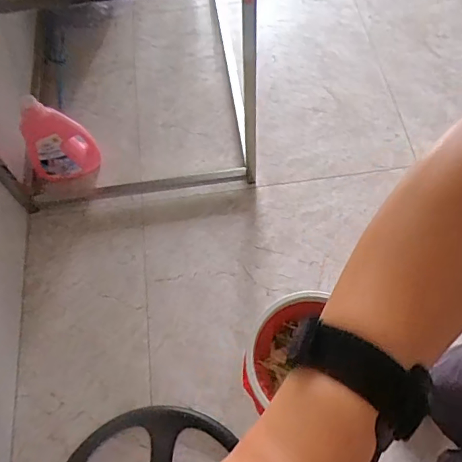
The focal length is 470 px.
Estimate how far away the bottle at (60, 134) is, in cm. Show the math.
Edges: (51, 107), (51, 181)
Physical size ≈ 20.2 cm
Size in the image = 181 - 107 = 74 px
Depth = focal length × physical size / size in the image = 470 × 20.2 / 74 = 128.3 cm
